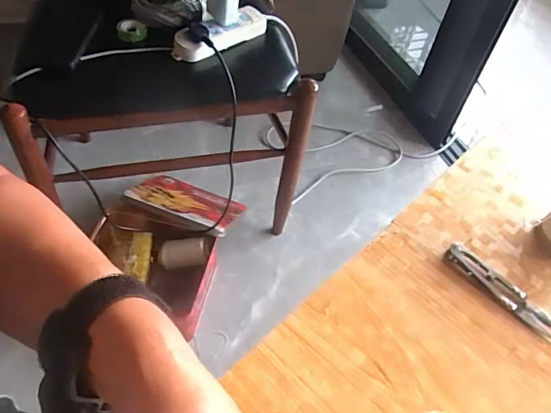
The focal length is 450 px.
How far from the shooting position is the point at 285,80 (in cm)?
72.9

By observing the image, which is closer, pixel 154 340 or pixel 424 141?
pixel 154 340

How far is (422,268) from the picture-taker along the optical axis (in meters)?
0.419

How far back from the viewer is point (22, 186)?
30.0cm

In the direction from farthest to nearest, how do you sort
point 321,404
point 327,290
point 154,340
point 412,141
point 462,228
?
point 412,141 → point 462,228 → point 327,290 → point 321,404 → point 154,340

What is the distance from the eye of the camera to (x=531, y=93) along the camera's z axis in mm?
1647

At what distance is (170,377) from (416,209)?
12.74 inches

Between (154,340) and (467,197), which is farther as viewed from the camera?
(467,197)

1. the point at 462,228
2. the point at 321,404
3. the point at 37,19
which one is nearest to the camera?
the point at 321,404

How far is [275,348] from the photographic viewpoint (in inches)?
14.02

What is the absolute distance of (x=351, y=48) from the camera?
59.47 inches

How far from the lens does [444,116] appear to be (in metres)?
1.227

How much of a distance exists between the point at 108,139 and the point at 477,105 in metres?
1.365

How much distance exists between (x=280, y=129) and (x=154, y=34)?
11.39 inches

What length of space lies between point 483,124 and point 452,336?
1.543 metres

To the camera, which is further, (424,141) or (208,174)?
(424,141)

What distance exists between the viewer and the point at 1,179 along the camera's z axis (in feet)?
0.971

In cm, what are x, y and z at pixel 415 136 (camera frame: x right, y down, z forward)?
(40.6, -20.9, 131.5)

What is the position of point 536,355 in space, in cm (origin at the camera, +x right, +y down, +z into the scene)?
(20.5, 11.5, 37.8)

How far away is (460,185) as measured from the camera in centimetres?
48.8

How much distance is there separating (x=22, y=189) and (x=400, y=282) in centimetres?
31.0

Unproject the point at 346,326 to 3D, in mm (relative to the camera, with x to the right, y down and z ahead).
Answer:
(56, 95, 379)

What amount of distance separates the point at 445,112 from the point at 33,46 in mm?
1010
